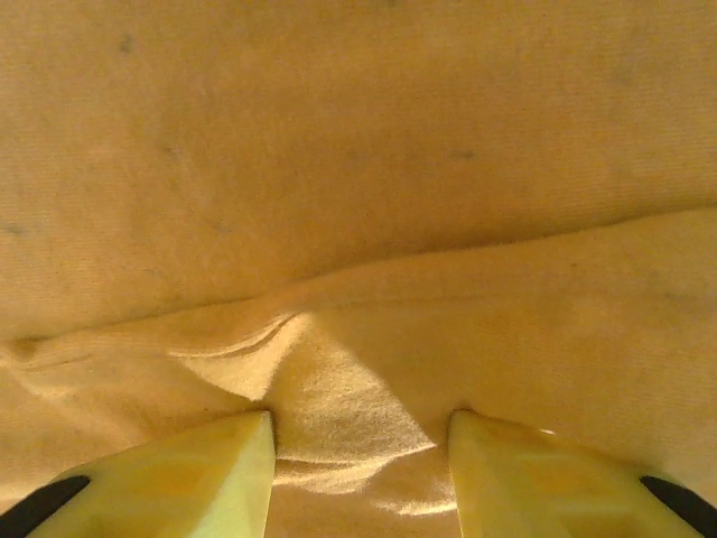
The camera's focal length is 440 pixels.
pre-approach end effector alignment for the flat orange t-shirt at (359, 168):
0.1cm to the left / 5.7cm up
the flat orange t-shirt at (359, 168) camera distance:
6.4cm
